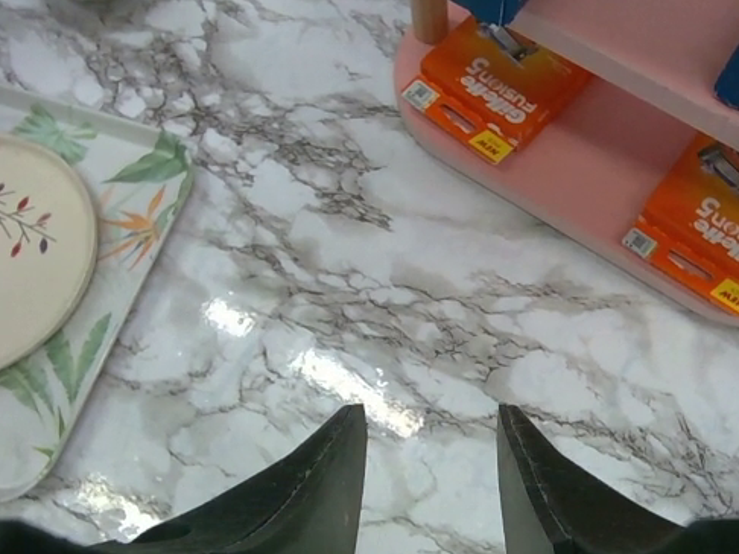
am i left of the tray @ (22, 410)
nope

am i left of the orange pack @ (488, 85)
yep

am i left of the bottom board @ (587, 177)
yep

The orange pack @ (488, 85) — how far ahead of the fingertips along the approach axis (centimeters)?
I'd say 35.1 cm.

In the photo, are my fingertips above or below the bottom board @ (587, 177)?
The fingertips appear below the bottom board @ (587, 177) in the photo.

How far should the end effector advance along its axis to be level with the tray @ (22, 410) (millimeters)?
161 mm along the approach axis.

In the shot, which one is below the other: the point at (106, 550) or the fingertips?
In the shot, the point at (106, 550) is below the fingertips.

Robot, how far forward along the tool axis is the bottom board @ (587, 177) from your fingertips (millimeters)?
Something like 301 mm.

